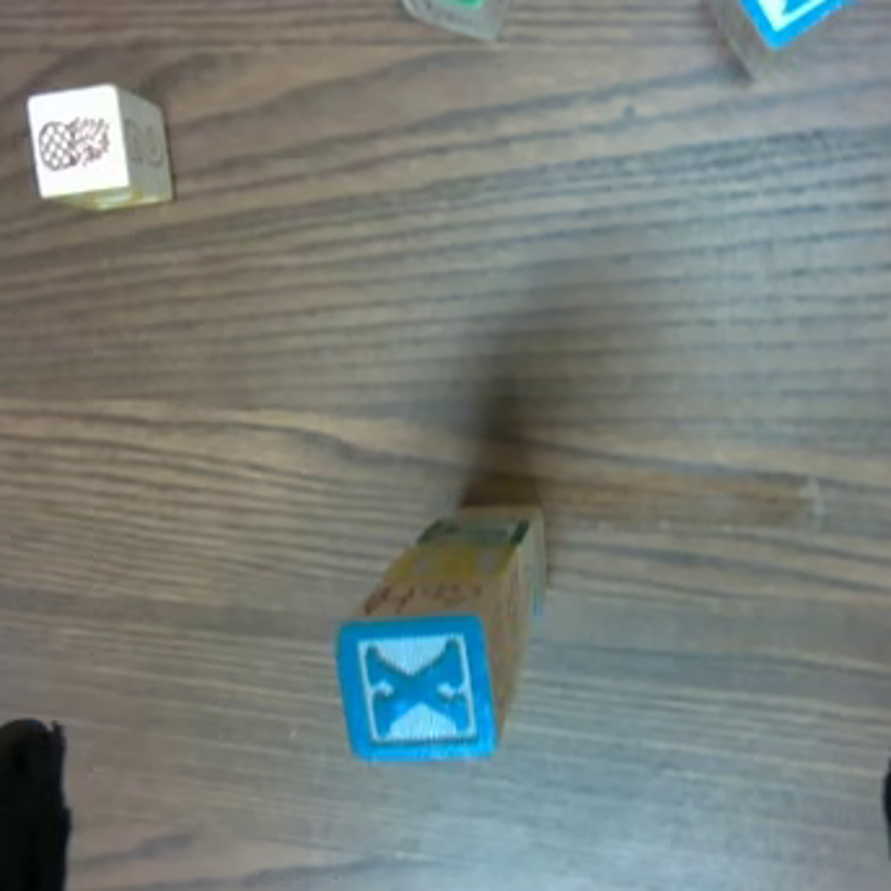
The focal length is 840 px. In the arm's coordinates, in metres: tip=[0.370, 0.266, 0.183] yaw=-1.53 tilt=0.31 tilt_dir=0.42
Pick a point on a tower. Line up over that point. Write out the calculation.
Tower: pixel (439, 648)
Spot straight below the gripper: (568, 486)
Gap right in the picture ≈ -0.021 m
Gap up in the picture ≈ -0.012 m
Picture right, in the arm's axes = (cos(yaw), sin(yaw)) = (cos(-1.53), sin(-1.53)) = (0.041, -0.999)
Picture up, in the arm's axes = (-sin(yaw), cos(yaw)) = (0.999, 0.041)
Move = gap right * picture right + gap up * picture up = -0.021 * (0.041, -0.999) + (-0.012) * (0.999, 0.041) = (-0.013, 0.020) m
New position = tip + move = (0.370, 0.266) + (-0.013, 0.020) = (0.357, 0.286) m
Distance to move = sqrt((-0.013)^2 + 0.020^2) = 0.024 m
Lined up to begin with (within 0.02 m)? 0.024 >= 0.02, so no
